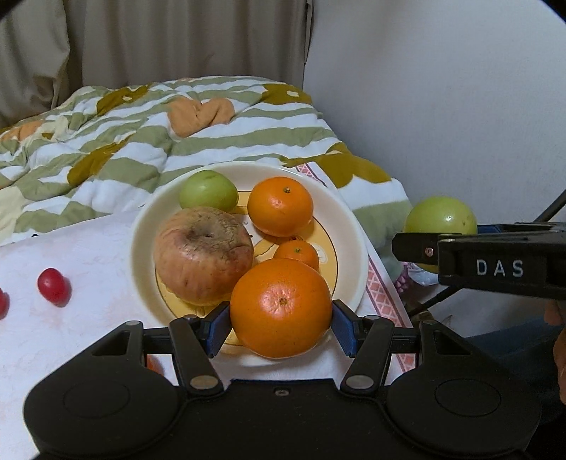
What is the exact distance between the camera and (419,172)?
0.65m

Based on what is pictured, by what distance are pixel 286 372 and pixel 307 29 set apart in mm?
1298

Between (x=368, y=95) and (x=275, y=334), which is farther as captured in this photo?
(x=368, y=95)

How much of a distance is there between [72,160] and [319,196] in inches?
28.00

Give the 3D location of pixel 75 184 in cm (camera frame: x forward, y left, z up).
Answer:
(50.3, 52.6, 15.7)

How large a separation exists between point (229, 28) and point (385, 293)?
4.278ft

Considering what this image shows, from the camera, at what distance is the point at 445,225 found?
5.59 inches

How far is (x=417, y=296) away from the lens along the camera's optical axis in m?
0.71

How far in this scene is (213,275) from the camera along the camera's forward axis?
6.15 inches

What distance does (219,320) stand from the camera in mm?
119

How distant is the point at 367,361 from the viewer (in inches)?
2.86

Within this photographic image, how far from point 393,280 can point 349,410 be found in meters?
0.62

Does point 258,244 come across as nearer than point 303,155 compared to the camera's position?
Yes

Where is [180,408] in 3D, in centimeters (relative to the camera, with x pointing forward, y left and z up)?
(5.1, 2.4, -3.8)

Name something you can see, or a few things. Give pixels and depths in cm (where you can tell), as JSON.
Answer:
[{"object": "cream plate", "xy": [353, 247], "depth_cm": 22.7}, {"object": "small green fruit", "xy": [209, 191], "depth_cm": 21.4}, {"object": "large orange", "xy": [281, 308], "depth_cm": 12.3}, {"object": "tiny orange", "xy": [296, 253]}, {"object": "wrinkled brown apple", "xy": [203, 255], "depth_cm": 15.6}]

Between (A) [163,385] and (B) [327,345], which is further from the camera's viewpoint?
(B) [327,345]

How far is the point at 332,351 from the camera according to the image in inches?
7.69

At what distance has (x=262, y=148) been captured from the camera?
64.7 centimetres
